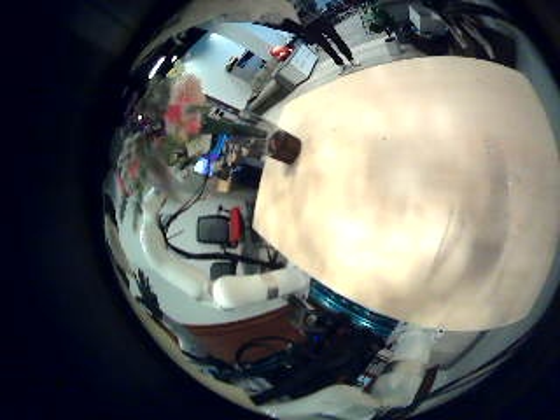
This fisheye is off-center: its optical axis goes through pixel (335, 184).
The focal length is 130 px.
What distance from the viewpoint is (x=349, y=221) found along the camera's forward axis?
324mm

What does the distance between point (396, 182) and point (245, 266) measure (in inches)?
68.92

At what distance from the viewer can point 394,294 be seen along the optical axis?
0.717 feet

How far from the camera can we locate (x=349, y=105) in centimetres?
40.2

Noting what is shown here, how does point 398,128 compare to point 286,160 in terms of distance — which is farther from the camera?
point 286,160

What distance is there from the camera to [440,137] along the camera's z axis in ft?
0.76

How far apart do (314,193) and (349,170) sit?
0.449 feet

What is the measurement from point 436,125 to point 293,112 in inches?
25.25

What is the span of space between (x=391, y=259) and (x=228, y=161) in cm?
155.9

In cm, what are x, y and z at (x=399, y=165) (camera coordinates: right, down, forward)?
(14.4, -4.4, 27.7)

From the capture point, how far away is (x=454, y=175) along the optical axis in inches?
8.08

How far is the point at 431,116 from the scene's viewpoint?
9.71 inches

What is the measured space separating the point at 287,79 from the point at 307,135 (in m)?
2.64

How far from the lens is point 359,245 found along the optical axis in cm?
29.4

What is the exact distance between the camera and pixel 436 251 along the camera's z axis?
198 millimetres

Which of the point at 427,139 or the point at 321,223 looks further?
the point at 321,223

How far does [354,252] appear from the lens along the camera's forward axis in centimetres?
29.7

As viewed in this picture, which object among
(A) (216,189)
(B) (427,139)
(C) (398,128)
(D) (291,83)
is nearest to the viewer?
(B) (427,139)

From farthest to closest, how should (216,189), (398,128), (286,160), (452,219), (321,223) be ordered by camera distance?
(216,189) → (286,160) → (321,223) → (398,128) → (452,219)

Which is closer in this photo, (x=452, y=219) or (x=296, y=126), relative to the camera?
(x=452, y=219)

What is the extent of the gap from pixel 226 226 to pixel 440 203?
2.40 meters

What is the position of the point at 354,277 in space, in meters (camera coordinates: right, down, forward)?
(0.045, 0.229, 0.282)

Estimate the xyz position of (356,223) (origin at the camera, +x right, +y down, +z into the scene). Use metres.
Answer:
(0.049, 0.093, 0.312)
